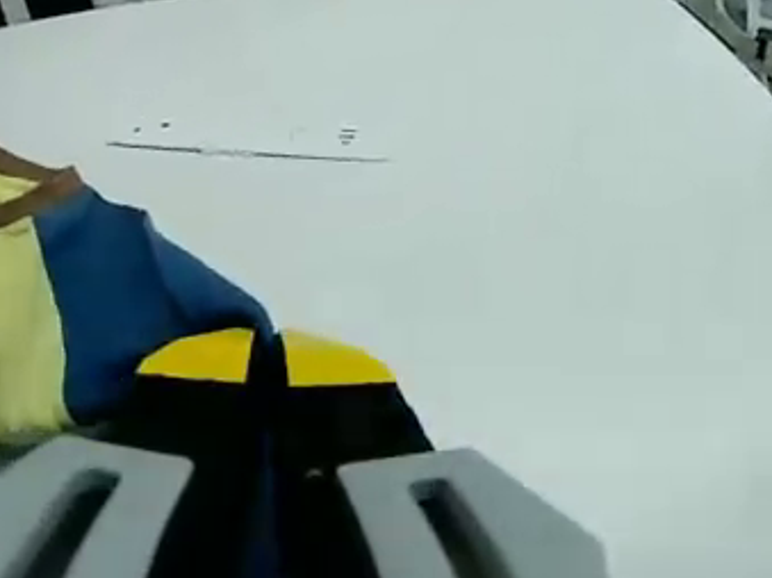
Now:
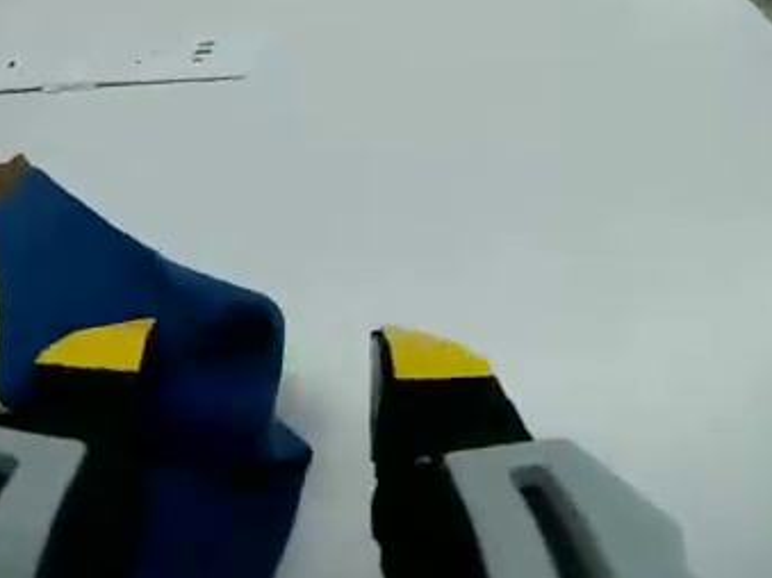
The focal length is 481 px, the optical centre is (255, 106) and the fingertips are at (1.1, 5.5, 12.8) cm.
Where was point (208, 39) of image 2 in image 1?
[345, 125]
